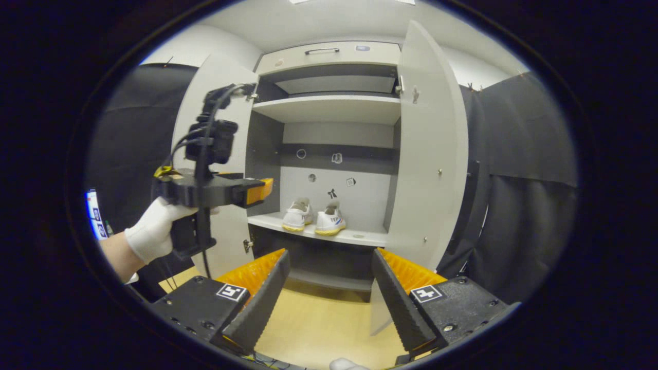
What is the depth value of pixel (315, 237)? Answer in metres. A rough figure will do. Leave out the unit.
0.48
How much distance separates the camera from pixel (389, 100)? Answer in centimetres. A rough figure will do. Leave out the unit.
36
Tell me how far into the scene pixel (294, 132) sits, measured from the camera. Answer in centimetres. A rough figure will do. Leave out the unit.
71
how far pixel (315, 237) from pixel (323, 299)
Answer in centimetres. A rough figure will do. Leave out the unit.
31
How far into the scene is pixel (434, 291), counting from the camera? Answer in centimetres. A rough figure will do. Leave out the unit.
6
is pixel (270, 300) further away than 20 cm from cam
No.
